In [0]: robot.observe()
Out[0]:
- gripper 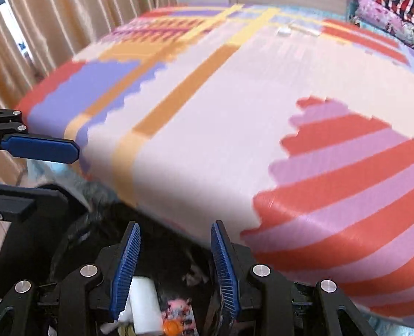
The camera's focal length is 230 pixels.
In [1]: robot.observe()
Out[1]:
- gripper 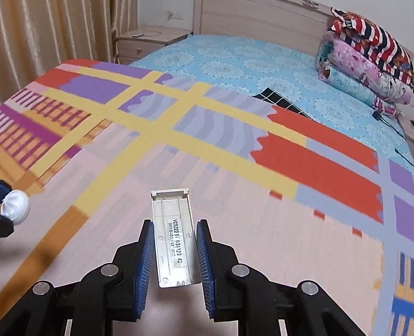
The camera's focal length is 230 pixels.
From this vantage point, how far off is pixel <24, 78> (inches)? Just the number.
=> 38.7
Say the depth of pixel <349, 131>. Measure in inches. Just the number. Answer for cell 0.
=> 6.6
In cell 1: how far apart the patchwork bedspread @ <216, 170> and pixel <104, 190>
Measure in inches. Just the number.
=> 4.5
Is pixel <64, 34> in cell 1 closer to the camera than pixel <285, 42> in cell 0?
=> nope
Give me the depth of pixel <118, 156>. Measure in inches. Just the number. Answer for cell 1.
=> 9.0
